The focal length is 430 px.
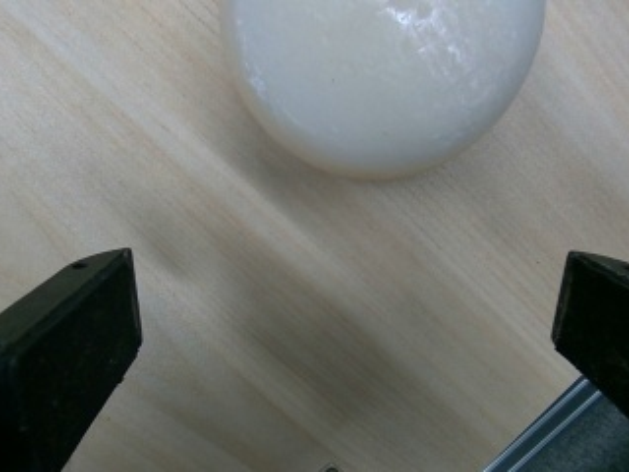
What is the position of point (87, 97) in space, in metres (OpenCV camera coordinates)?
(-0.061, -0.037, 0.112)

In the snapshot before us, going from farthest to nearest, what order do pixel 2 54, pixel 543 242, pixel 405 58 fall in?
pixel 543 242 > pixel 2 54 > pixel 405 58

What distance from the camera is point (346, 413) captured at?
138 millimetres

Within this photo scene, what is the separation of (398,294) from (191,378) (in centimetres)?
6.9

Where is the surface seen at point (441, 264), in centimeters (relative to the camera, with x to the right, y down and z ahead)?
(3.8, 0.9, 13.0)

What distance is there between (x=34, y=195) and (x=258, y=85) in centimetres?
7.7

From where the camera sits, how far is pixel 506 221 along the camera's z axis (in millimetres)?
129

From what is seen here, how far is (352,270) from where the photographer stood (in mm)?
128

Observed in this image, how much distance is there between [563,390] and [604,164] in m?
0.074

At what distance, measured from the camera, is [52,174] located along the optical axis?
0.380ft

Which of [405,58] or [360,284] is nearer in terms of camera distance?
[405,58]

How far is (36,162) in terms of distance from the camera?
0.115 m

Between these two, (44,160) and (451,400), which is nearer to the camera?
(44,160)

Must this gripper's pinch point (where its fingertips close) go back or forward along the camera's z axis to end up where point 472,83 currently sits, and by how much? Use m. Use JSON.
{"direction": "back", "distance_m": 0.029}

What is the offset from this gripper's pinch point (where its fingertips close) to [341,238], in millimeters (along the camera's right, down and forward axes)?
(1, -6, 13)

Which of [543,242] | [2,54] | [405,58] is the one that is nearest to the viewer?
[405,58]

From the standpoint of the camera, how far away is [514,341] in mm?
137

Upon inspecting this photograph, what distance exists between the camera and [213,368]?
0.131 metres

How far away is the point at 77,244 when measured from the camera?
0.120 m

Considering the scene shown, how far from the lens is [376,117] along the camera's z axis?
0.083m

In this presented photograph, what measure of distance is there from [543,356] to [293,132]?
11.2cm

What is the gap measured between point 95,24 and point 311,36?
0.065 meters

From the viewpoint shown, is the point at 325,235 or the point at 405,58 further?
the point at 325,235

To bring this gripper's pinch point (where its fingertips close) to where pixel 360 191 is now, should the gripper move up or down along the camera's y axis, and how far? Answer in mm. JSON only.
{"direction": "up", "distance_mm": 19}

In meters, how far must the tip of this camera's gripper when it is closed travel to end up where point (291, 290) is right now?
0.023

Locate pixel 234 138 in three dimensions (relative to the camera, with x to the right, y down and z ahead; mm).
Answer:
(-22, -27, 118)

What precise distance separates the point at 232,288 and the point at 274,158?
0.040 metres
